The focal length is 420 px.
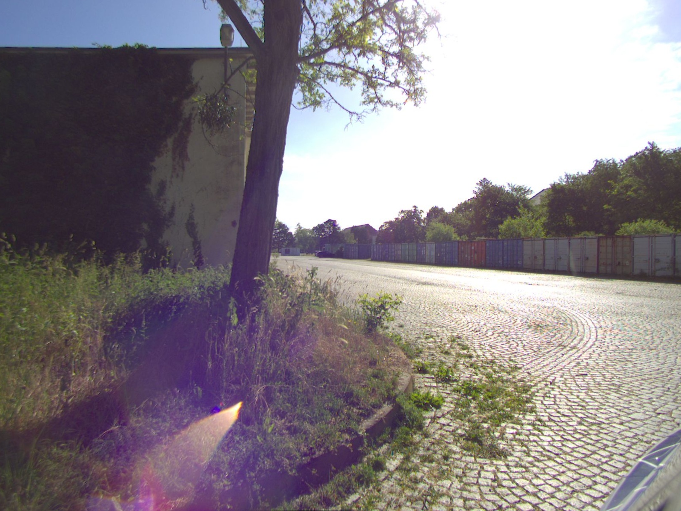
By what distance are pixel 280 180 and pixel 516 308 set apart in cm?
846

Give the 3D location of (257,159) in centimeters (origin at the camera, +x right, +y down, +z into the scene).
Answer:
(-98, -108, 487)

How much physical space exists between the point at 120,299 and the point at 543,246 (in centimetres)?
3529

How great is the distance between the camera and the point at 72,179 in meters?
8.41

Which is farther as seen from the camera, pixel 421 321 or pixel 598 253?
pixel 598 253

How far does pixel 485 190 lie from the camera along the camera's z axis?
75918 mm

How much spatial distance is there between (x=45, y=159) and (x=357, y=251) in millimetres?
71690

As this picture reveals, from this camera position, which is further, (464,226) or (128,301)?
(464,226)

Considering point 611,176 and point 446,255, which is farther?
point 611,176

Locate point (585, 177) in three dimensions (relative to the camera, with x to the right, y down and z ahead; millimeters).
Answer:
(31209, -9569, 56193)

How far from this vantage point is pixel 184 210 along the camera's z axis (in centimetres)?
916

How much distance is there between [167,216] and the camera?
902 centimetres

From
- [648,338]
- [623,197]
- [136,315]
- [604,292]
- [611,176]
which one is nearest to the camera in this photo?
[136,315]

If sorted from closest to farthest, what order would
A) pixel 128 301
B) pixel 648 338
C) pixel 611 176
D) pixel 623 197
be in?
pixel 128 301 → pixel 648 338 → pixel 623 197 → pixel 611 176

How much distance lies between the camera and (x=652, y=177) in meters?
46.4

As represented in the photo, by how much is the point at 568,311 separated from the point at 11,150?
1344cm

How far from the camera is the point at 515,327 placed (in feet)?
28.0

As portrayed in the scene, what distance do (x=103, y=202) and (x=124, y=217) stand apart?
0.51 metres

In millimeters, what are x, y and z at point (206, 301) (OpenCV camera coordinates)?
(-1454, 479, 4480)

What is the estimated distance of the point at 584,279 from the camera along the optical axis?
80.2 ft

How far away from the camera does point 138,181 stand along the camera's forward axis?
28.6ft

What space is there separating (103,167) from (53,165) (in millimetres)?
1026

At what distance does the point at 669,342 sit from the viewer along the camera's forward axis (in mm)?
7399
